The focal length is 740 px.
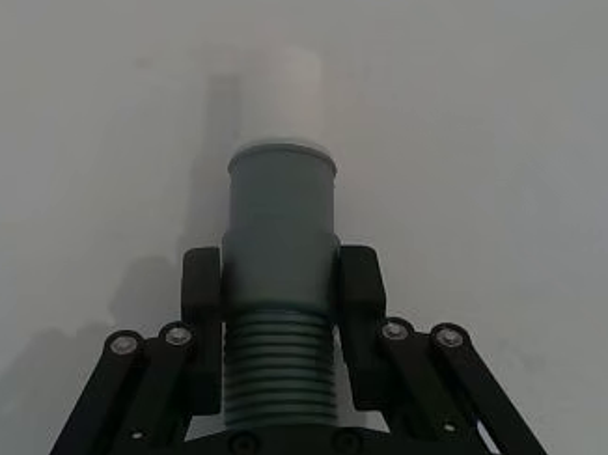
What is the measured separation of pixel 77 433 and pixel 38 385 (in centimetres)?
6.4

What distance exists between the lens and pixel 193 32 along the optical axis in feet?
0.733

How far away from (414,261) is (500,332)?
0.029 m

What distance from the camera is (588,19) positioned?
0.240 meters

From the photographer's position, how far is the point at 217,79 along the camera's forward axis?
0.220 m

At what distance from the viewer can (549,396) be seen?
198 millimetres

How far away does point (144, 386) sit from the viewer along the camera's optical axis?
141 millimetres

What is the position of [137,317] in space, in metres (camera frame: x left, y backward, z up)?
(0.045, -0.197, -0.024)

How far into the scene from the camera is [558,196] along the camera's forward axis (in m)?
0.217

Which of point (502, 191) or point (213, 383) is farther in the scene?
point (502, 191)

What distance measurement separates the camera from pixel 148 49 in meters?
0.220

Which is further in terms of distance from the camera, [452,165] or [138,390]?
[452,165]

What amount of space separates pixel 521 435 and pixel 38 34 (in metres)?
0.173

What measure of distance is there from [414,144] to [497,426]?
3.97 inches

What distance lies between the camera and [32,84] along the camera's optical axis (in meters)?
0.211

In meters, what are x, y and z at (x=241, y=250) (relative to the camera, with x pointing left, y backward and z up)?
(0.014, -0.168, -0.005)

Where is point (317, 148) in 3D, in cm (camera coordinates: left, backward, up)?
(-0.3, -18.0, 2.0)

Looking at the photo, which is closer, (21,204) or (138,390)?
(138,390)

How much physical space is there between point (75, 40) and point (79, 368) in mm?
98

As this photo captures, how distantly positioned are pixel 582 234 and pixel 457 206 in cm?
3.7

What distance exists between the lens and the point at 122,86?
21.5cm
